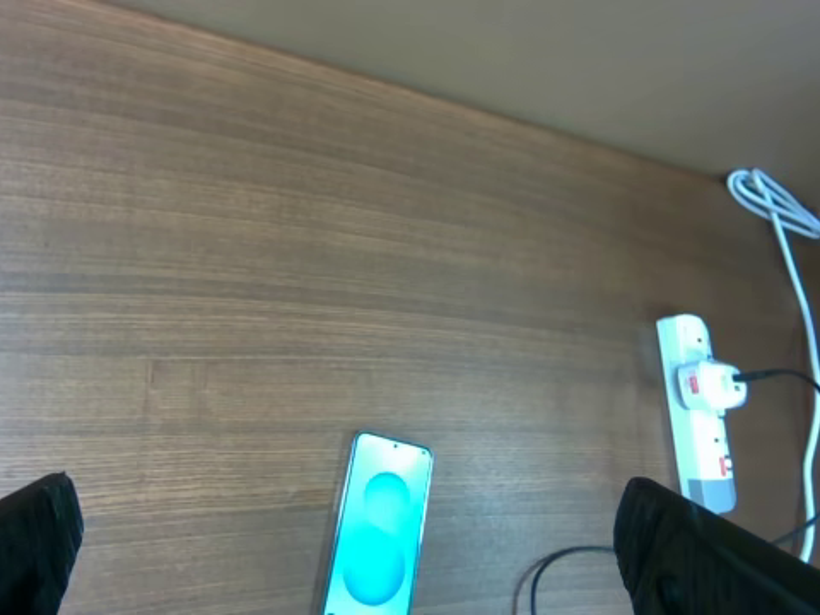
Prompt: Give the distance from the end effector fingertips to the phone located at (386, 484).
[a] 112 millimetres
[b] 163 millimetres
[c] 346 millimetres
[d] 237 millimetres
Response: c

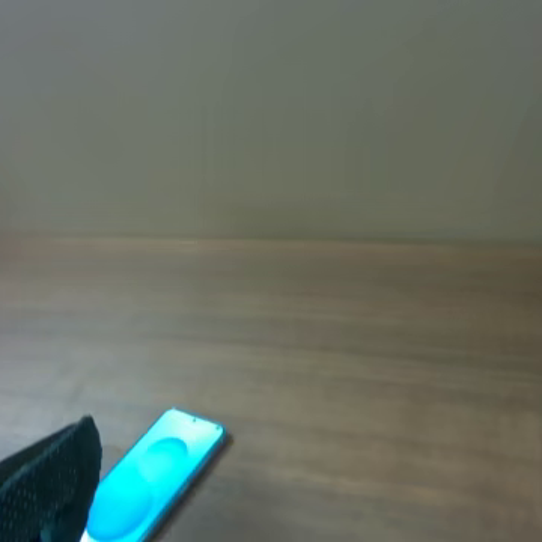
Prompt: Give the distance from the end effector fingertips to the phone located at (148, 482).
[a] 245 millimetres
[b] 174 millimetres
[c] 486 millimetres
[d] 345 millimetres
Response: d

